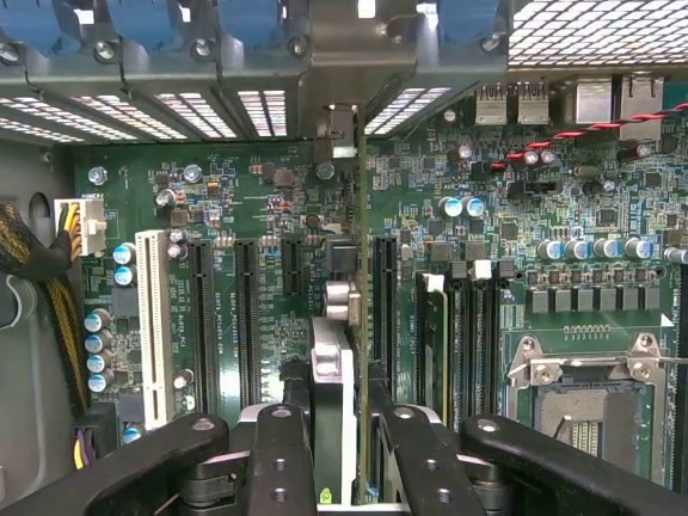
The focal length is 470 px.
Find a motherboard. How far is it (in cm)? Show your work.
Location: (524, 292)
Opposite edges: (104, 255), (679, 302)
Size in pixels = sqrt((679 - 104)^2 + (302 - 255)^2) = 577 px
Actual size ≈ 26.6 cm
Depth = focal length * actual size / size in pixels = 470 * 26.6 / 577 = 21.7 cm
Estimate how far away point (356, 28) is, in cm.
9.8
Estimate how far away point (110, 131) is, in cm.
17.0
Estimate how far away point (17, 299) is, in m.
0.162
